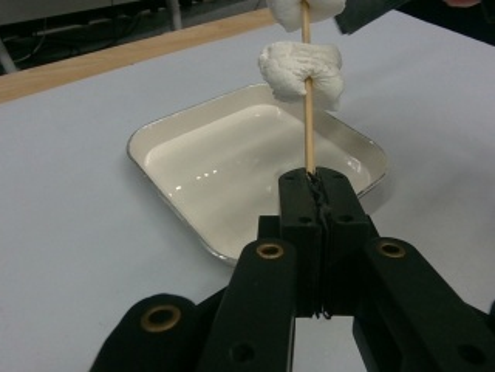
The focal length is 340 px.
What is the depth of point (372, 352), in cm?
6.9
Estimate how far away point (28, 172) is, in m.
0.24
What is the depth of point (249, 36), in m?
0.43
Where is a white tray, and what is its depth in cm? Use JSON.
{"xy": [214, 152], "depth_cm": 26.7}
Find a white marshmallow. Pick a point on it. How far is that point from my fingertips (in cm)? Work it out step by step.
Where the fingertips would meet: at (307, 208), depth ≈ 11.4 cm
White marshmallow: at (293, 62), depth ≈ 14.5 cm
Forward = object depth - fingertip depth = 14.5 - 11.4 = 3.1 cm
Right of the fingertips ≈ -0.3 cm
Down from the fingertips ≈ -6.1 cm
Straight-line distance = sqrt(forward^2 + right^2 + down^2) = sqrt(3.1^2 + (-0.3)^2 + (-6.1)^2) = 6.8 cm
